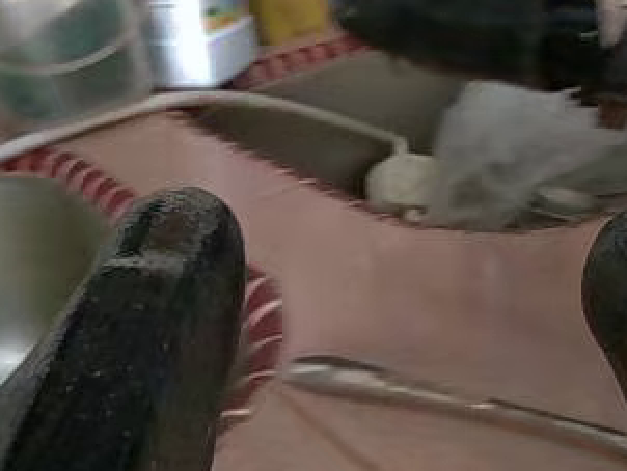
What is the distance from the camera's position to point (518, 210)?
1.985 ft

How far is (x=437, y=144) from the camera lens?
666mm

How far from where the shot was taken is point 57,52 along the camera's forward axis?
49.2 centimetres

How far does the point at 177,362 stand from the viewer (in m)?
0.07

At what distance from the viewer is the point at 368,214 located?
38.4 cm

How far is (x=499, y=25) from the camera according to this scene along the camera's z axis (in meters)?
0.21

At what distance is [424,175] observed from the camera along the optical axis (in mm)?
665

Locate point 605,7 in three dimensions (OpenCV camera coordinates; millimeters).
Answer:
(76, -59, 210)

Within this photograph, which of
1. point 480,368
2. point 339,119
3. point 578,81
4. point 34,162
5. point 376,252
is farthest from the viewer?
point 339,119

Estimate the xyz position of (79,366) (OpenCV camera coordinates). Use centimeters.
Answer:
(-1.8, 1.0, 6.7)

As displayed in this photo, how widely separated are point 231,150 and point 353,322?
196 mm

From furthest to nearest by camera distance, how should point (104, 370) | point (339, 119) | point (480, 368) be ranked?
1. point (339, 119)
2. point (480, 368)
3. point (104, 370)

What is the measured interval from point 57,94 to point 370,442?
33.2 centimetres

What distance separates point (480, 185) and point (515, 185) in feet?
0.09

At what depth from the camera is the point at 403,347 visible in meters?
0.29

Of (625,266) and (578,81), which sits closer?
(625,266)

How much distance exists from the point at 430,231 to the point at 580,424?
134 mm

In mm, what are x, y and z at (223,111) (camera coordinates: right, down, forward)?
(-62, -87, 577)

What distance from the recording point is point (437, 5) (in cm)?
22.3

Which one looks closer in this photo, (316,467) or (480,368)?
(316,467)

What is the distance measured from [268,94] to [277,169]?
0.621 ft

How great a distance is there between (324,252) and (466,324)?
0.08 metres

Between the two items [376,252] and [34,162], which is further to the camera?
[34,162]
